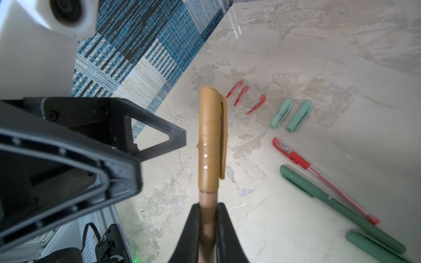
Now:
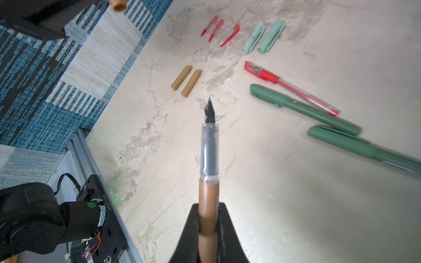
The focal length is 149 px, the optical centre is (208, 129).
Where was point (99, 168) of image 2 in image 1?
[120, 217]
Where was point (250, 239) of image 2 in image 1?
out of view
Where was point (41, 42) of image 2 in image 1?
[79, 94]
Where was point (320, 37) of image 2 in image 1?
[350, 128]
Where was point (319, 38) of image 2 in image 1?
[349, 129]
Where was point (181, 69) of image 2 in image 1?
hidden
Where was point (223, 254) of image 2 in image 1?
on the gripper
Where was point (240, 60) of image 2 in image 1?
[267, 133]
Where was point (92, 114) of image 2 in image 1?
hidden
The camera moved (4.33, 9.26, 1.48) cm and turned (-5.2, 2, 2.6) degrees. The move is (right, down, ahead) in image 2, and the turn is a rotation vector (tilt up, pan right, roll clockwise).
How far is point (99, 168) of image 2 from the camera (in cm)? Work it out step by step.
Match in image 1: (120, 217)
Lens distortion: small, but non-square pixels can throw off triangulation
Depth ~ 36.8 cm
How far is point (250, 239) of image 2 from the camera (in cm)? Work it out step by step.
Match in image 1: out of view, so can't triangulate
Depth ~ 17.8 cm
